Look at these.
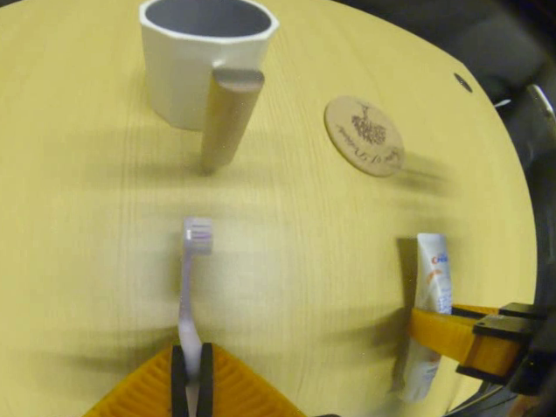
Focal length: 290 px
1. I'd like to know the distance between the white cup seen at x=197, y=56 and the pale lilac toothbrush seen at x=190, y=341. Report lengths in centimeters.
18.2
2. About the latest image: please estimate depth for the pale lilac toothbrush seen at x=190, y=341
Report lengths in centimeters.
12.7
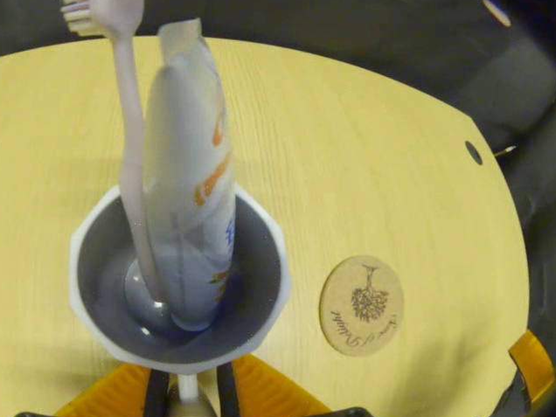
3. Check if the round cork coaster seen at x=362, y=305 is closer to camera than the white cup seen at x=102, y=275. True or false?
False.
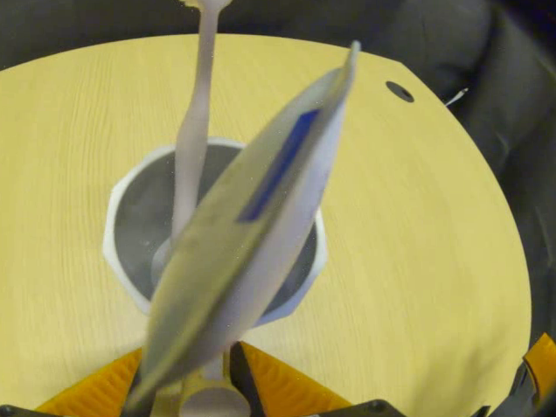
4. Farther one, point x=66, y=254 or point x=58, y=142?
point x=58, y=142
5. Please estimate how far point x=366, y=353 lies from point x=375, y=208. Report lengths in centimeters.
15.2
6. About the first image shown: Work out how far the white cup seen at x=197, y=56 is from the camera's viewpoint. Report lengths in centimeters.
13.6
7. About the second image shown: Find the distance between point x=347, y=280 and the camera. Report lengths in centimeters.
24.1
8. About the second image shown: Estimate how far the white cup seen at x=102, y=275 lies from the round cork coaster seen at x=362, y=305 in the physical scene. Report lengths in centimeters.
21.9
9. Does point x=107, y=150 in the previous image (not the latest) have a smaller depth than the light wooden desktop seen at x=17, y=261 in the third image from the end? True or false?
False.
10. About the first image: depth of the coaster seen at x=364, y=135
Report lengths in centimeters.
28.2
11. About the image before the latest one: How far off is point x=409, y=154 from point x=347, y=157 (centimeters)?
13.5
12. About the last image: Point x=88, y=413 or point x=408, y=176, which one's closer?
point x=88, y=413
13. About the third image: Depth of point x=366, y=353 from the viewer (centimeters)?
20.2
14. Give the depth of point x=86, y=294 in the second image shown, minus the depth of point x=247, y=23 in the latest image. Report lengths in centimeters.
-38.9
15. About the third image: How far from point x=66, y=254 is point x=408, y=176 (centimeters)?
37.0
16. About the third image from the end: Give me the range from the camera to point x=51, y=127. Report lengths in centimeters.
17.4
